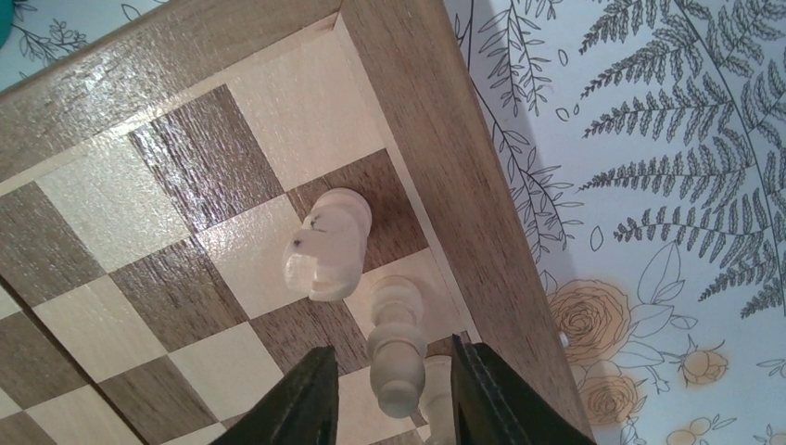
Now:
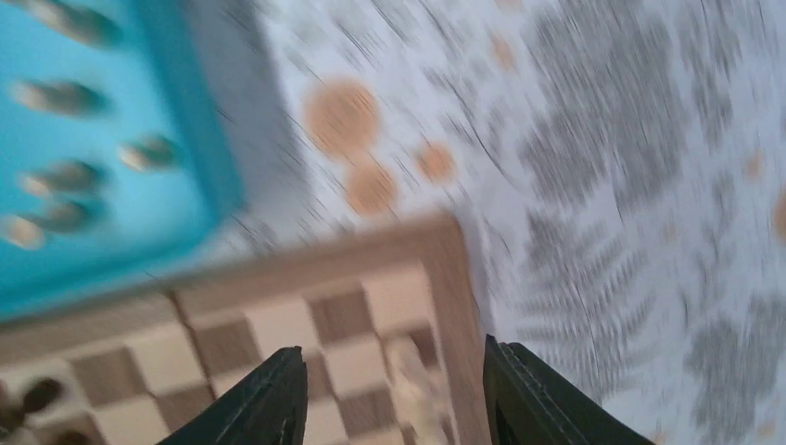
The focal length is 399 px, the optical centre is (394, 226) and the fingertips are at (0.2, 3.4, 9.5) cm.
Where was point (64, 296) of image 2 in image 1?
out of view
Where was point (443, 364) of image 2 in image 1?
[432, 235]
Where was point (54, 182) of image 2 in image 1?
out of view
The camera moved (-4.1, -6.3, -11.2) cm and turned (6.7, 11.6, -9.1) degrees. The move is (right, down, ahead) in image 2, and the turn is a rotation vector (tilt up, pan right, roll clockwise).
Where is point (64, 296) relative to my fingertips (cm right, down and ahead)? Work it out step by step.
Match in image 1: out of view, so can't triangulate
Depth by eye ~ 19.8 cm
Right of the camera ~ -16.6 cm
Down from the camera ~ 3.5 cm
From the fingertips = (right, down, depth) - fingertips = (-16.6, 3.5, 19.8) - (0.2, 3.4, 9.5) = (-16.8, 0.1, 10.3) cm
Between the fingers? no
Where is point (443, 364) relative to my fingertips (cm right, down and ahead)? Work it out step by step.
Match in image 1: (432, 235)
Lens distortion: small
Without the rotation = (432, 235) rotated by (-6.7, -11.6, 9.1) degrees = (345, 282)
Shift in x = 345 - 443 = -98 px
Pixels from centre = 345 - 394 = -49 px
Depth = (focal length * move right - pixels from centre * move ahead) / shift = (399 * (-4.1) - (-49) * (-11.2)) / (-98) = (-1635.9 - 548.8) / (-98) = -2184.7 / (-98) = 22.3 cm
Right of the camera = (x - centre x) * depth / focal length = (443 - 394) * 22.3 / 399 = 2.7 cm
Down from the camera = (y - centre y) * depth / focal length = (364 - 226) * 22.3 / 399 = 7.7 cm
From the fingertips = (right, down, depth) - fingertips = (2.7, 7.7, 22.3) - (0.2, 3.4, 9.5) = (2.5, 4.3, 12.8) cm
Between the fingers? no
